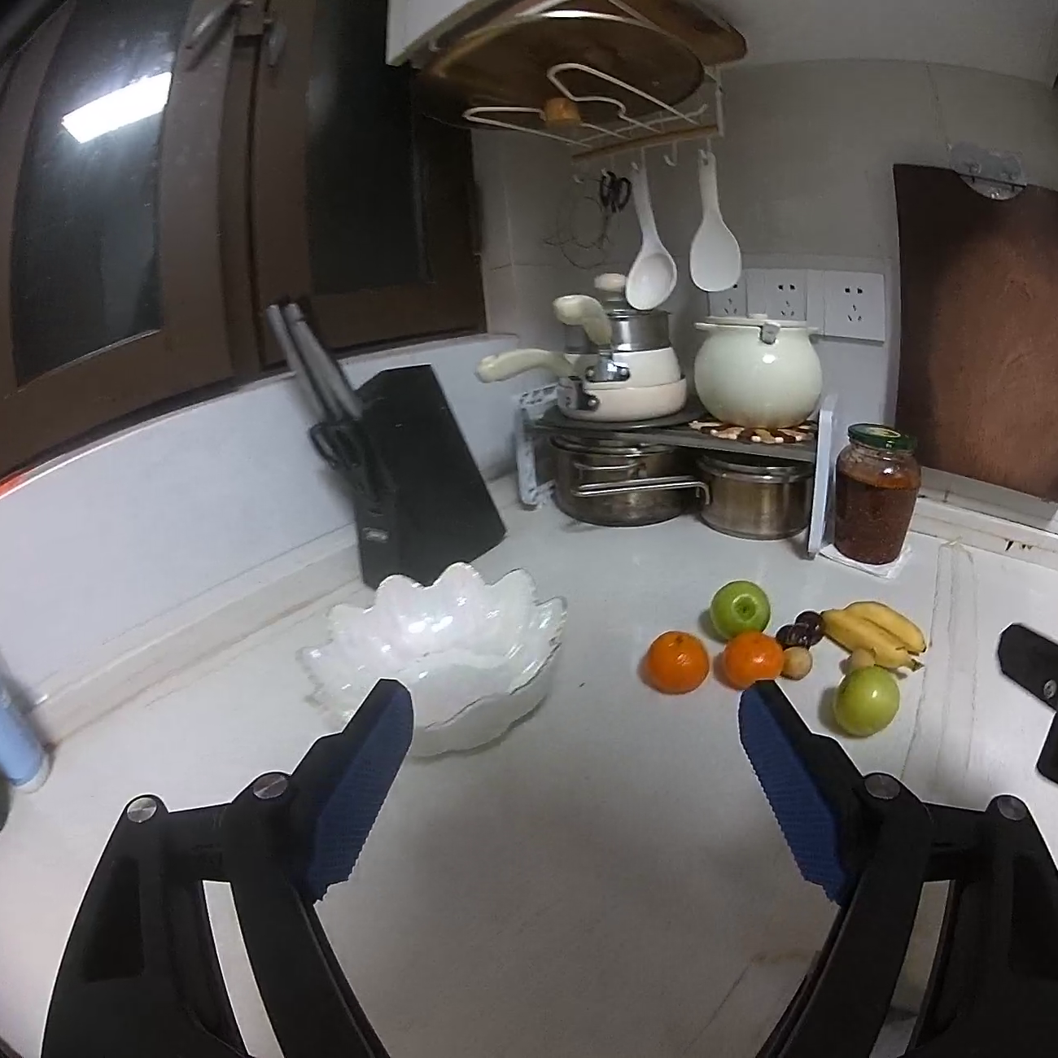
**Give the depth of the black knife block at [429, 512] relative to the camera. Answer in centimeters. No need to be exact. Leave out the unit.**
50

**The orange at [678, 666] less wide than 9 centimetres? (Y/N)**
Y

**Say which is more distant from the camera: the white petal-shaped bowl at [474, 648] or the orange at [678, 666].**
white petal-shaped bowl

